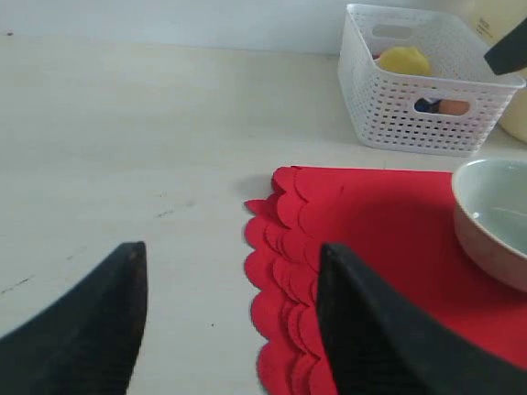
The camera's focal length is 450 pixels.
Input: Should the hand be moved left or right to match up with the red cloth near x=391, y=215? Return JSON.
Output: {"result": "right"}
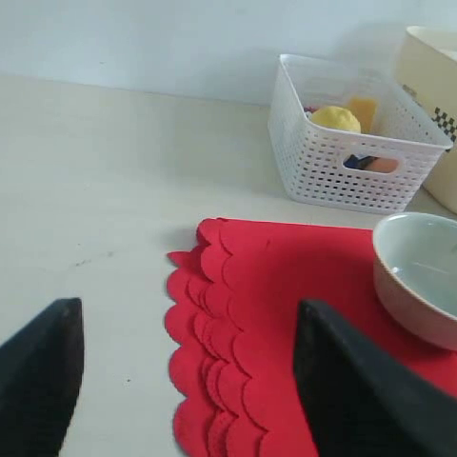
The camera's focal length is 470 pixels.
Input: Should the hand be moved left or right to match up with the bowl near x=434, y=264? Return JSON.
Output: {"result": "right"}
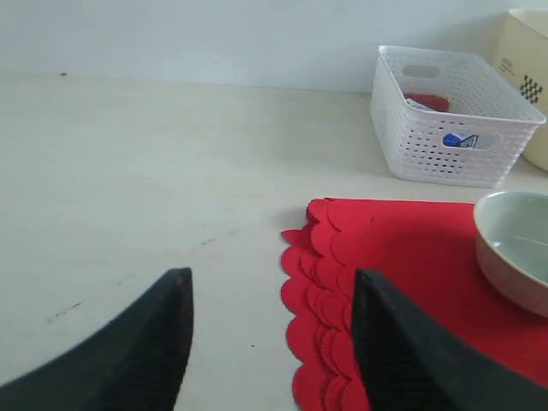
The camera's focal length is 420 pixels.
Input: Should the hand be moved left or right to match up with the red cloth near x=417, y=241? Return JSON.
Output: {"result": "right"}
